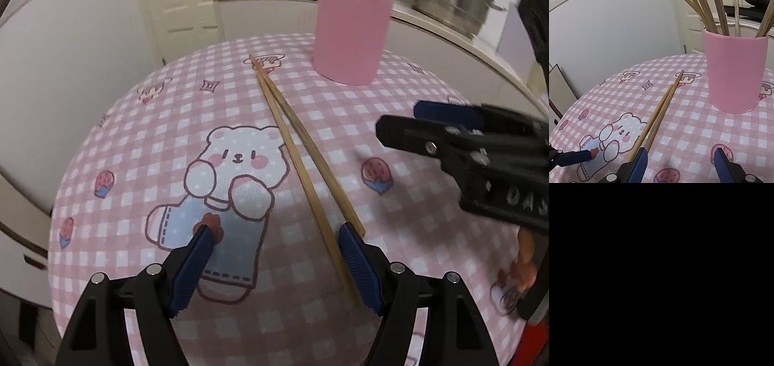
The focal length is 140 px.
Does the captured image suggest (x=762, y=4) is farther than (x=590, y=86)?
No

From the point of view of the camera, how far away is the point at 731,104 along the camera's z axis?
6.75 inches

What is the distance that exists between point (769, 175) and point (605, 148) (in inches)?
8.58

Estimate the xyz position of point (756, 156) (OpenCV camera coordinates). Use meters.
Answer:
(0.104, 0.069, 0.120)

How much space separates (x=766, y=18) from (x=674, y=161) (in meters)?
0.184

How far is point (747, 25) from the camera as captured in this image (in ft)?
0.525

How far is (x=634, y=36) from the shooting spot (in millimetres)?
1472

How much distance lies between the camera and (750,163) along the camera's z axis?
0.117 m

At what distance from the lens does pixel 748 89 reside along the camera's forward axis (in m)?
0.151

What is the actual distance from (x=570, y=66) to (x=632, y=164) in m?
1.561

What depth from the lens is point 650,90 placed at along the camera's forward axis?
275 mm

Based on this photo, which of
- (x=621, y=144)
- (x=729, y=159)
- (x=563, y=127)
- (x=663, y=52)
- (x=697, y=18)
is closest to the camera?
(x=729, y=159)

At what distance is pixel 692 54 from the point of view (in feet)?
1.182

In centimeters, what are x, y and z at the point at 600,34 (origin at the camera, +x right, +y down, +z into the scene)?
(-63.8, -59.7, 129.9)

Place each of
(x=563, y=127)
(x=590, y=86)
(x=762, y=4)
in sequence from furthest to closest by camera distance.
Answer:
(x=590, y=86) > (x=762, y=4) > (x=563, y=127)

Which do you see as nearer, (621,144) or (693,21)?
(621,144)

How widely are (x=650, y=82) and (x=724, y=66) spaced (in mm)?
177

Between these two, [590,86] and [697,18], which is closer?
[697,18]

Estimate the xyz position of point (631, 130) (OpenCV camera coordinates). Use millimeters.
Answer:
(-46, 56, 204)

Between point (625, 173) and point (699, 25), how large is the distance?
141.7cm

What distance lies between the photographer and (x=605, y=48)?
1.393 metres

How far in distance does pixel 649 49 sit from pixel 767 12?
62.75 inches

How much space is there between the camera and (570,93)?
4.138 feet
